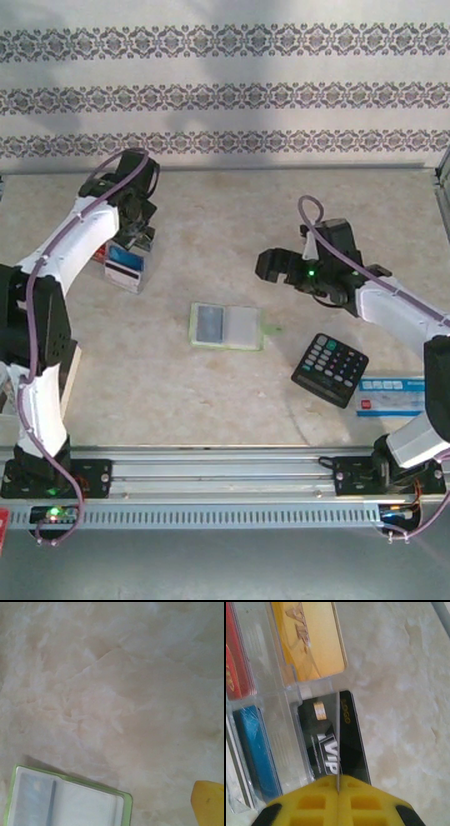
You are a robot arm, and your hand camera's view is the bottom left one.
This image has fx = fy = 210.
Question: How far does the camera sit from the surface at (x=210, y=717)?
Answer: 7.0 in from the camera.

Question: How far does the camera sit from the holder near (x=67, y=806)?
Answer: 8.5 in from the camera.

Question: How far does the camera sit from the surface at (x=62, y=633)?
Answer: 10.7 in from the camera.

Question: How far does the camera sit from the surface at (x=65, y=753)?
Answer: 9.5 in from the camera.

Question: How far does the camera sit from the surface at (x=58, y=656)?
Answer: 10.6 in from the camera.

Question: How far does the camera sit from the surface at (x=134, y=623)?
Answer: 8.8 in from the camera.

